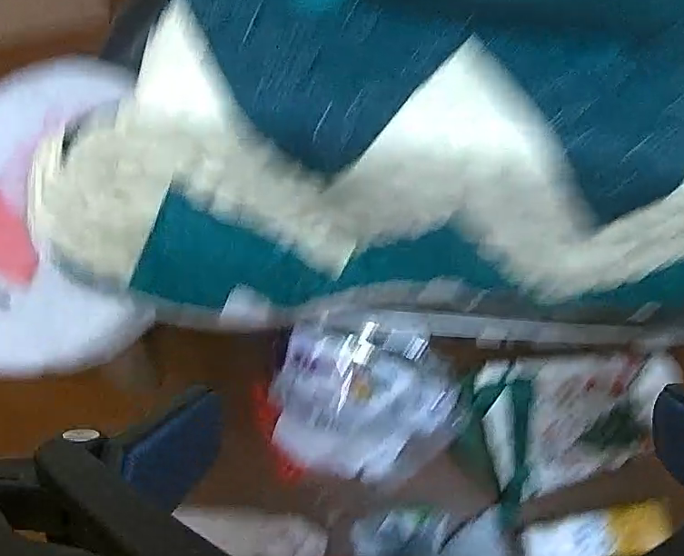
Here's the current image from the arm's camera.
**Question:** Point (x=272, y=179) and point (x=275, y=484): distance (centimeters)?
**Answer:** Close to 36.3 centimetres.

**Question:** How far off is point (x=527, y=90) from whoever took this picture (centimeters)?
**Answer:** 30.0 centimetres from the camera.

**Question:** Based on this photo, what's the distance between point (x=527, y=90) and point (x=257, y=477) (centimeters)?
**Answer:** Around 44.5 centimetres.

**Question:** What's the spatial distance between point (x=59, y=93) and point (x=120, y=392) (centimeters)?
**Answer:** Somewhere around 28.7 centimetres.

**Question:** Point (x=257, y=477) or point (x=272, y=179), which one's closer?
**Answer:** That's point (x=272, y=179).

**Question:** At what distance from the camera does point (x=329, y=342) appear (centimeters)?
**Answer:** Somewhere near 60.0 centimetres.

**Question:** Distance of point (x=275, y=484) from the lens (centimeters)?
**Answer:** Point (x=275, y=484) sits about 60.8 centimetres away.

**Question:** Could you estimate how far point (x=120, y=392) is from the camera (centimeters)?
**Answer:** That's 64.3 centimetres.

